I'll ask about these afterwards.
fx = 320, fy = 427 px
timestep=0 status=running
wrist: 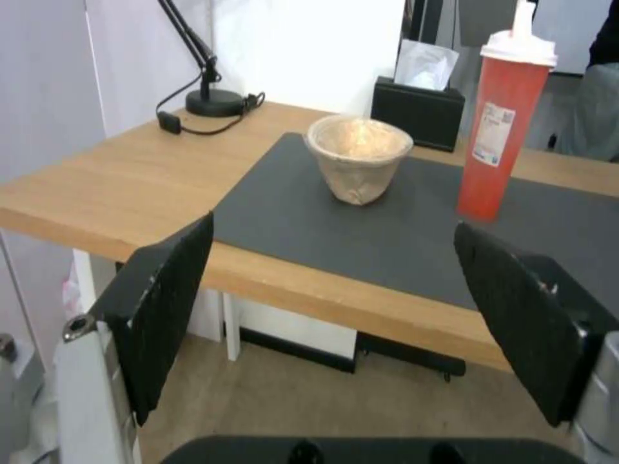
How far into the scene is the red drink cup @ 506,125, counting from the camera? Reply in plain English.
The scene depth at the red drink cup @ 506,125 is 40.3 centimetres.
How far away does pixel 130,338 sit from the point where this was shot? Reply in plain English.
The camera sees pixel 130,338 at a depth of 7.6 centimetres.
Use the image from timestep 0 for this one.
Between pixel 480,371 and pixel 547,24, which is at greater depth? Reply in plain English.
Measured from the camera, the farther of pixel 480,371 and pixel 547,24 is pixel 547,24.
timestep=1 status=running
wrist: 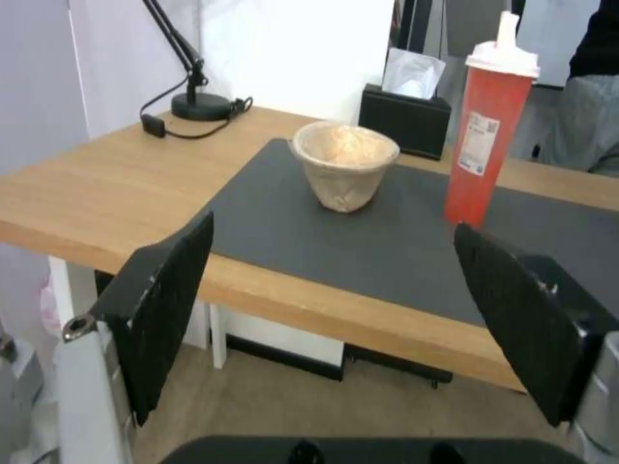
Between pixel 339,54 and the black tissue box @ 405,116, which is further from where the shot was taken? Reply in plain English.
Out of the black tissue box @ 405,116 and pixel 339,54, the one further from the camera is pixel 339,54.
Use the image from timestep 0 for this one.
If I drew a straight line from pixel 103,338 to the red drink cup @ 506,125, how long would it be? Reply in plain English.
Measured point to point, pixel 103,338 and the red drink cup @ 506,125 are 46.5 centimetres apart.
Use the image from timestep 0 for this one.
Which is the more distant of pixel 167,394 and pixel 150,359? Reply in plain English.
Ranking pixel 167,394 and pixel 150,359 by depth, the farther comes out as pixel 167,394.
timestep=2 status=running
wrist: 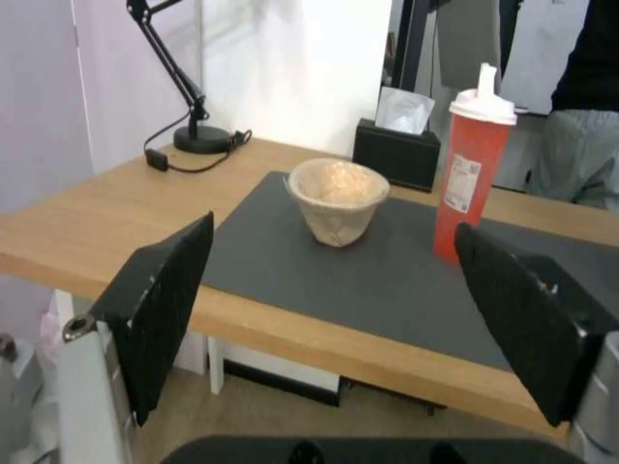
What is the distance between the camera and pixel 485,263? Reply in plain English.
Pixel 485,263 lies at roughly 10.6 centimetres from the camera.
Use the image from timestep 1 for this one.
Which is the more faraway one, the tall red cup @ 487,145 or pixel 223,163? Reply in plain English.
Ranking the tall red cup @ 487,145 and pixel 223,163 by depth, the farther comes out as pixel 223,163.
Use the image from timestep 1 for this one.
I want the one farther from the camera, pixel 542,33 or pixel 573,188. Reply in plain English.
Of the pair pixel 542,33 and pixel 573,188, the one farther out is pixel 542,33.
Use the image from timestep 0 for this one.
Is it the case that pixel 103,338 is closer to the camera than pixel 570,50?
Yes.
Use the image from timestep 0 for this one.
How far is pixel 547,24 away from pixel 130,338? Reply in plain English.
Measured point to point, pixel 547,24 and pixel 130,338 are 323.8 centimetres apart.
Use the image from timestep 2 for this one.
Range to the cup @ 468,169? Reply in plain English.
The cup @ 468,169 is at a depth of 43.6 centimetres.
